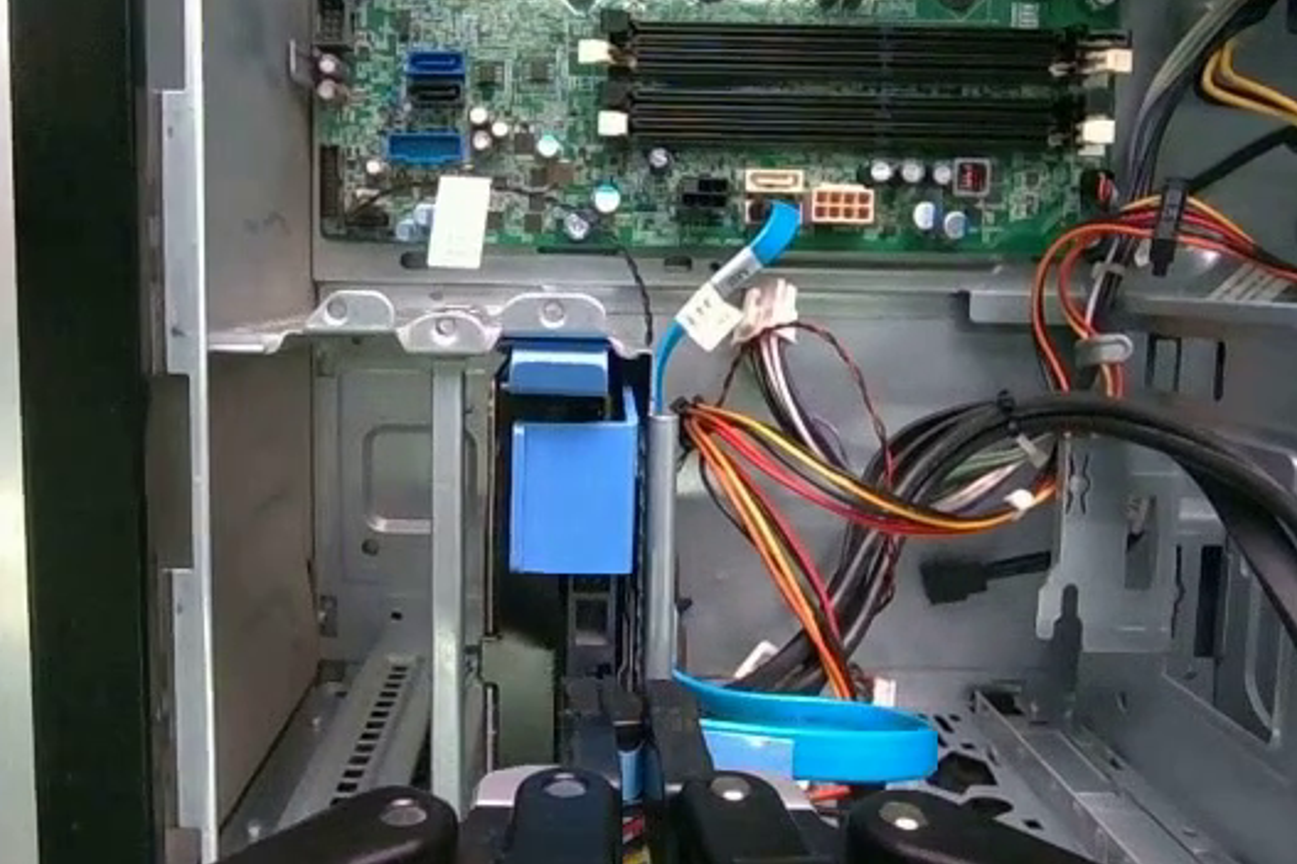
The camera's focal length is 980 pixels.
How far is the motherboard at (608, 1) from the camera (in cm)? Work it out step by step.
Real span: about 24.3 cm
Edge pixels: (316, 1), (1118, 1)
Span in the image = 1118 - 316 = 802 px
Depth = focal length * real span / span in the image = 980 * 24.3 / 802 = 29.7 cm
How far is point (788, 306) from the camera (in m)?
0.305
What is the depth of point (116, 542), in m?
0.152
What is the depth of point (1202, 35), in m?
0.283
